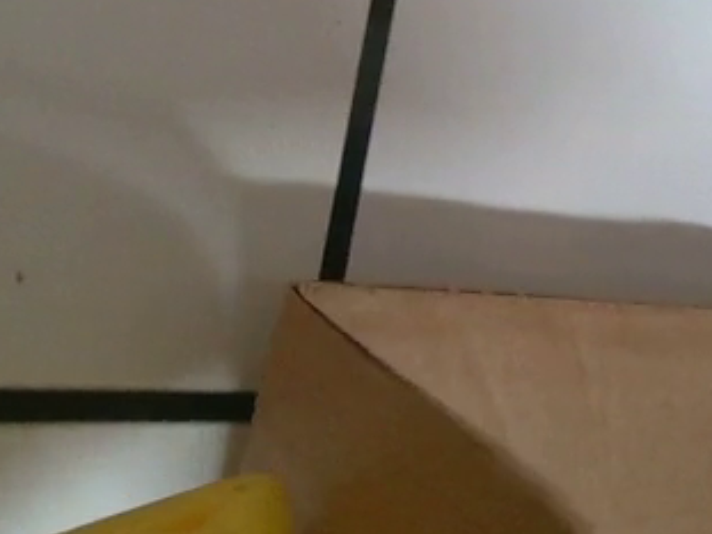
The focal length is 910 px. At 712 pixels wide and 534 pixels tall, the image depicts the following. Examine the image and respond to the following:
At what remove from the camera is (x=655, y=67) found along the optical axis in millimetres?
146

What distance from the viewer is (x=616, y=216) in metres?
0.15

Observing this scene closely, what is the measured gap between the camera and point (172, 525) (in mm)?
85

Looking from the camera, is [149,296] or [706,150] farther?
[706,150]

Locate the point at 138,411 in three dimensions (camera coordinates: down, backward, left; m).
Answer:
(0.017, -0.112, 0.025)

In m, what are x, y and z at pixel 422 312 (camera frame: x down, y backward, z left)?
(0.006, -0.122, -0.009)

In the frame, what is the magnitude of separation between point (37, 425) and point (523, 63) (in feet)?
0.26

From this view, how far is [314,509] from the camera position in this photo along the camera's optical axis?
0.10 metres

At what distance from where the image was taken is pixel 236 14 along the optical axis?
0.357 ft

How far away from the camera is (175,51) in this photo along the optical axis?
106mm

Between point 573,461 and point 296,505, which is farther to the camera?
point 573,461

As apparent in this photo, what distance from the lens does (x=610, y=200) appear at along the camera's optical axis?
145mm

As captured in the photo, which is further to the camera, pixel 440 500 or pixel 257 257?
pixel 257 257

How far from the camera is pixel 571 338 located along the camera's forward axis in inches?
5.36

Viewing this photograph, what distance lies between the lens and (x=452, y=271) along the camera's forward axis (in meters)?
0.13

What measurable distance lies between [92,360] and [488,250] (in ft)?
0.19

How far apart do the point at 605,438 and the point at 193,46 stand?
0.293 feet

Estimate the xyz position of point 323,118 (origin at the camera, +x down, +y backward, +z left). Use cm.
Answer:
(-1.9, -11.7, 0.4)

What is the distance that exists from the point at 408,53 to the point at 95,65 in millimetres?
41

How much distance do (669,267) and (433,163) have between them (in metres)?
0.06

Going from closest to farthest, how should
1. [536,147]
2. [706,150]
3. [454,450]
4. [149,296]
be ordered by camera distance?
[454,450], [149,296], [536,147], [706,150]

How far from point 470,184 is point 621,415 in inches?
1.90

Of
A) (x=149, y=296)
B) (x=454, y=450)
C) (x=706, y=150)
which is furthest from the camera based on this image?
(x=706, y=150)
